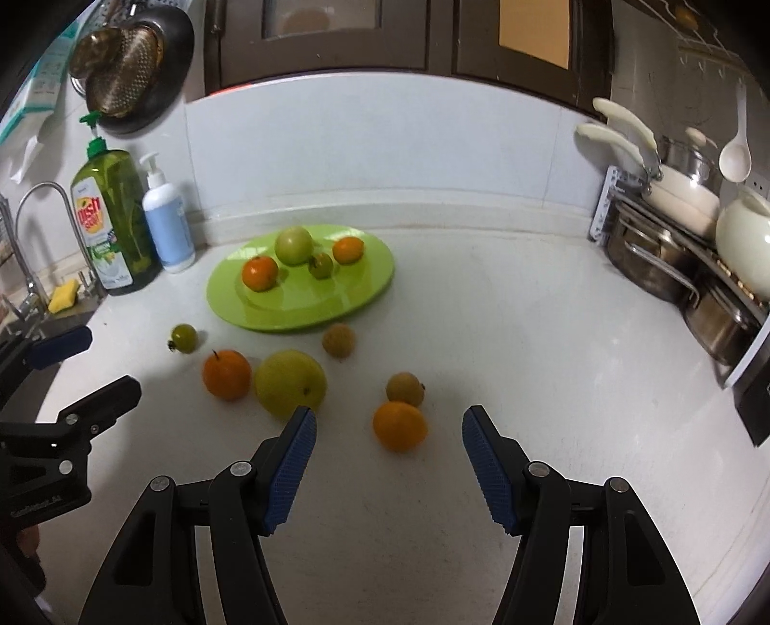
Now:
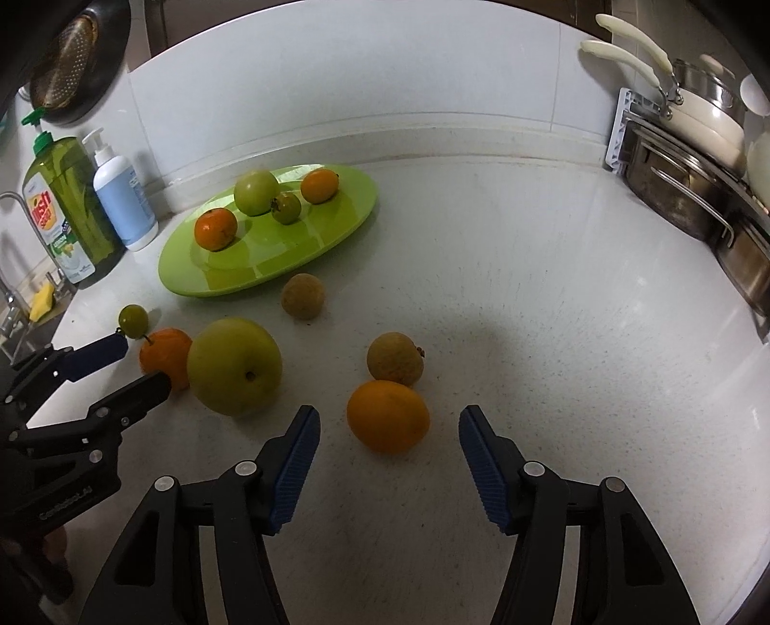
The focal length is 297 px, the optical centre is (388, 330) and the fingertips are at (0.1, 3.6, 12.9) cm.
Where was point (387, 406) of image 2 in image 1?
[401, 417]
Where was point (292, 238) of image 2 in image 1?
[323, 291]
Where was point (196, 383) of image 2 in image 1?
[262, 394]
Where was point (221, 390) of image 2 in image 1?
[284, 400]
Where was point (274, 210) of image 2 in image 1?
[310, 266]
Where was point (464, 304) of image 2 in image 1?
[457, 356]
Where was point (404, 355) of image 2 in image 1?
[411, 387]
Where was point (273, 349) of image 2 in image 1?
[322, 375]
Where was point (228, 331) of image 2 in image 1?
[293, 359]
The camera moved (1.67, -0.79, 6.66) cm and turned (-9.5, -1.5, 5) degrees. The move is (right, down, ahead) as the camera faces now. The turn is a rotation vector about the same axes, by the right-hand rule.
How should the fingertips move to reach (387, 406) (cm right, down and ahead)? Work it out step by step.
In image 1: (401, 417)
Lens distortion: small
With the camera's turn undone = (401, 417) rotated by (9.5, 1.5, -5) degrees = (413, 364)
Shift in y = 364 − 406 = -42 px
Pixels from centre = 364 − 330 = 34 px
Depth = (focal length × move down − pixels from centre × move ahead) ÷ shift = (297 × (-0.79) − 34 × 6.66) ÷ (-42) = (-234.63 − 226.44) ÷ (-42) = -461.07 ÷ (-42) = 11.0 cm
Right of the camera = (x − centre x) × depth ÷ focal length = (387 − 388) × 11.0 ÷ 297 = 0.0 cm
Down from the camera = (y − centre y) × depth ÷ focal length = (406 − 330) × 11.0 ÷ 297 = 2.8 cm
Offset = (right, down, depth) − fingertips = (0.0, 2.8, 11.0) − (0.1, 3.6, 12.9) = (-0.1, -0.8, -1.9) cm
Is that point where the fingertips would close? maybe
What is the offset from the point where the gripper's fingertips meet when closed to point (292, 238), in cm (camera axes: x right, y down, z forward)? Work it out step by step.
In image 1: (323, 291)
Lens distortion: too large to triangulate
Depth ≈ 23.5 cm
Right of the camera ≈ -8.2 cm
Down from the camera ≈ -7.9 cm
Offset = (right, down, depth) − fingertips = (-8.2, -7.9, 23.5) − (0.1, 3.6, 12.9) = (-8.3, -11.5, 10.6) cm
Is that point where the fingertips would close? no
